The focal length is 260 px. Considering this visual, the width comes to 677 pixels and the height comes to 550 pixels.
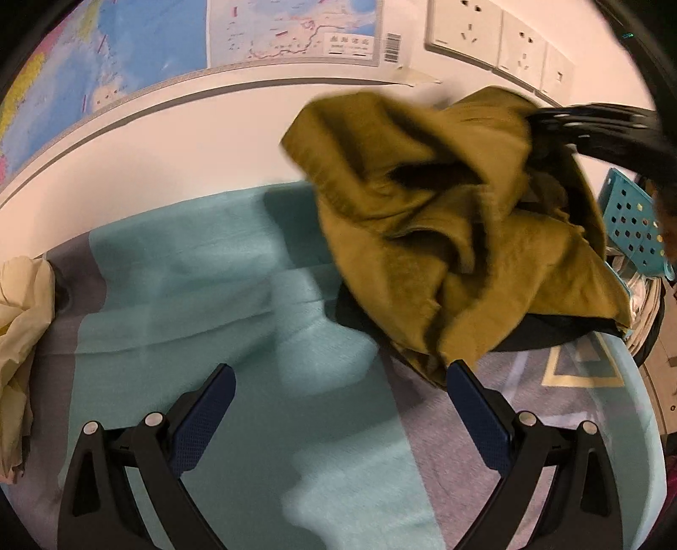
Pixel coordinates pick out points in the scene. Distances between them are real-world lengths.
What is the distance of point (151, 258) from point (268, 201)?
5.13 inches

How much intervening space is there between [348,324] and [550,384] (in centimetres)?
18.1

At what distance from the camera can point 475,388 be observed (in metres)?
0.08

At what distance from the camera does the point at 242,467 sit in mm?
118

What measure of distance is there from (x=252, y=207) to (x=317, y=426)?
187 millimetres

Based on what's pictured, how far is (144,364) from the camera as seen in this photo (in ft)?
0.49

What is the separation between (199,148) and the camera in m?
0.19

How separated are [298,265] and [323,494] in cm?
18.2

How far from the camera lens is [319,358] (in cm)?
17.2

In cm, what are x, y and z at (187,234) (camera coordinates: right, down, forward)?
(-14.2, -5.1, 21.6)

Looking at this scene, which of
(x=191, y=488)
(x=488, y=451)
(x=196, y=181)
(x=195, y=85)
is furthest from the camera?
(x=196, y=181)

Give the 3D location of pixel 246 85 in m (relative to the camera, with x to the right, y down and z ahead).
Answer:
(-0.079, -0.175, 0.165)

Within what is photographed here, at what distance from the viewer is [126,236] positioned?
7.52 inches

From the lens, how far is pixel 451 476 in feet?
0.38

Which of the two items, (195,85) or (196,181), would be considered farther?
(196,181)

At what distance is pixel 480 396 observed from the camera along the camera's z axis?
0.08 metres

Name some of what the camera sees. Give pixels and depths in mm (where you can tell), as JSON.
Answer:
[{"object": "cream cloth", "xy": [16, 321]}, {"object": "teal perforated basket rack", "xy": [635, 220]}, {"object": "black garment", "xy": [550, 334], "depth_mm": 181}, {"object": "olive jacket", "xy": [423, 220]}, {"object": "map", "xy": [148, 38]}]

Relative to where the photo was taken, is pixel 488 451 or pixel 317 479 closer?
pixel 488 451
